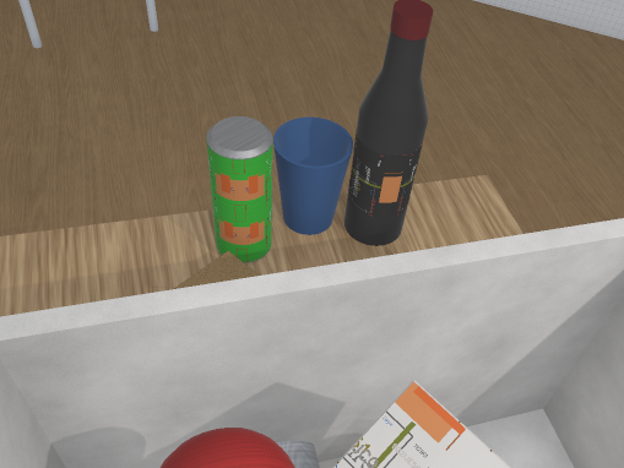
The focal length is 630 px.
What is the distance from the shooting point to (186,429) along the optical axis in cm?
37.7

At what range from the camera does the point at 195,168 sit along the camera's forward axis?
180.5 cm

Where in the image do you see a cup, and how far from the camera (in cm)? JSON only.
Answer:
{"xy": [310, 183], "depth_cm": 57.1}

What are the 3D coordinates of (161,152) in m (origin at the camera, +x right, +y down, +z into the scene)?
(-0.426, -0.229, 1.842)

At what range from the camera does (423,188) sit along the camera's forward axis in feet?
2.268

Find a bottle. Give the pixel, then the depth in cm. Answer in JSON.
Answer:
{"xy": [390, 131], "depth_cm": 52.7}

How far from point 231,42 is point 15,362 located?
210.4cm

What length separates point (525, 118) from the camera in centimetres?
207.4

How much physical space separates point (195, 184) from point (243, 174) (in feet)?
4.174

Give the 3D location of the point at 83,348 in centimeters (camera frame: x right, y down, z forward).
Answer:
(-10.5, 5.3, 29.6)

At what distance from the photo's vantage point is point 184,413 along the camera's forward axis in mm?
363

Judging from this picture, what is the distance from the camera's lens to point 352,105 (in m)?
2.056

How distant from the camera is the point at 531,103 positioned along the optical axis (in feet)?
7.002

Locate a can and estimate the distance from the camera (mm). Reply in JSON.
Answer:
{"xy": [242, 186], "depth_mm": 528}

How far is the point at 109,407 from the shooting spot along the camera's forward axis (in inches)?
13.30
